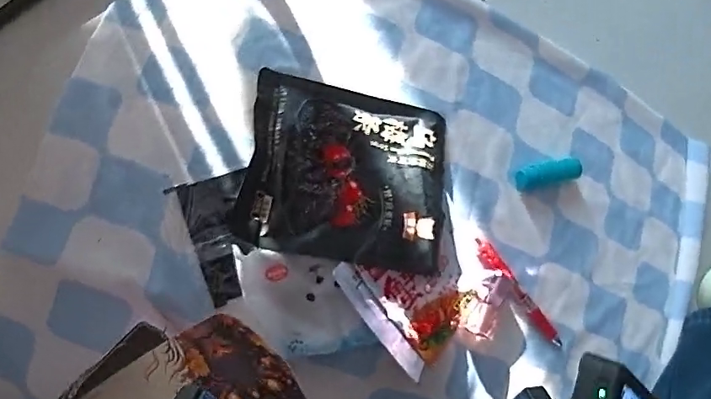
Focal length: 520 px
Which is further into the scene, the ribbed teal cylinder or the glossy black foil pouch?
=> ribbed teal cylinder
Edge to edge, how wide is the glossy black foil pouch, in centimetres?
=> 14.8
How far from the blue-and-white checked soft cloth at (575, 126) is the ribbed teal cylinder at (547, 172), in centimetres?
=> 7.9
